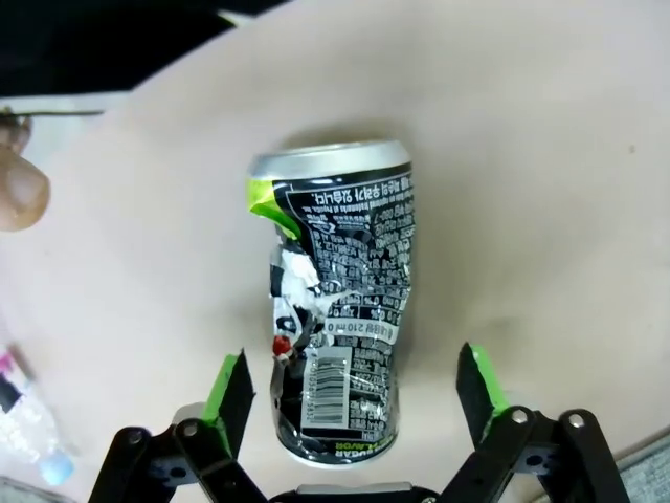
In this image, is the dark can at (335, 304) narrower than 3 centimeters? no
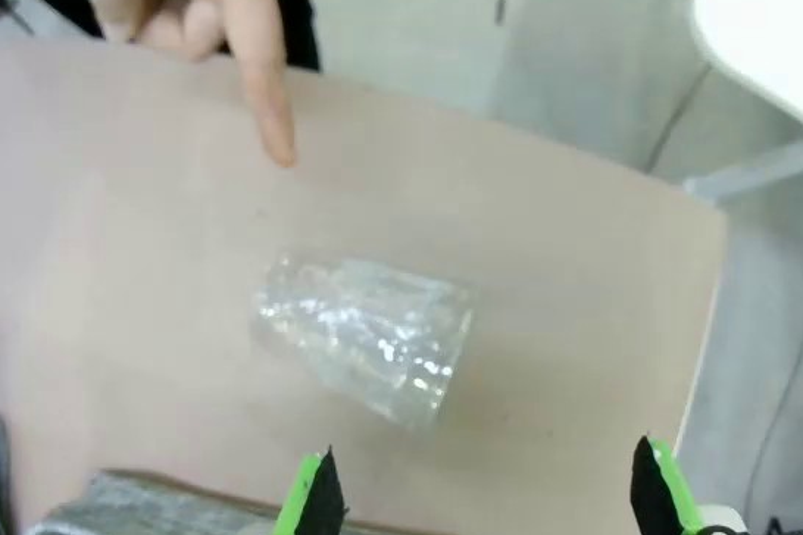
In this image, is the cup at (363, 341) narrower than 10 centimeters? yes
